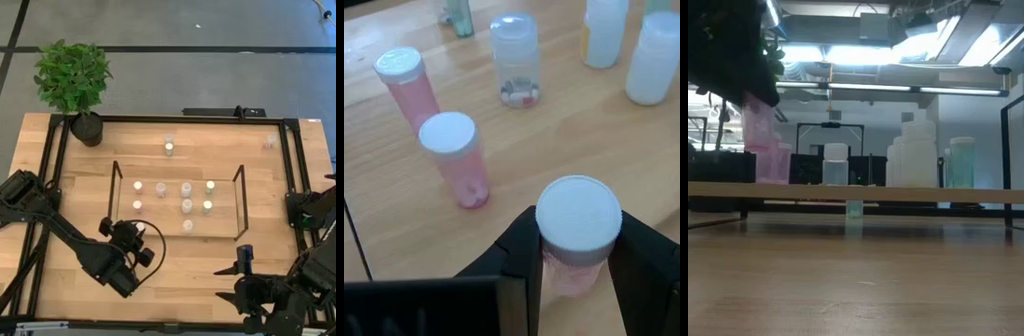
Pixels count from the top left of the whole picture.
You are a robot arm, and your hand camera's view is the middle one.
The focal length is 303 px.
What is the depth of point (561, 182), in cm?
9.9
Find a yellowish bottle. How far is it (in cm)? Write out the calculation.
Position in the image: (604, 34)
Endpoints: (584, 33), (623, 35)
Size in pixels = sqrt((623 - 584)^2 + (35 - 33)^2) = 39 px
True size ≈ 3.2 cm
Distance = focal length * true size / size in pixels = 303 * 3.2 / 39 = 24.9 cm
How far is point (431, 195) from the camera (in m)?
0.194
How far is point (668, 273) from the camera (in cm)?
6.1
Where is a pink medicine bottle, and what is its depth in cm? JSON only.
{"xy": [576, 237], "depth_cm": 8.8}
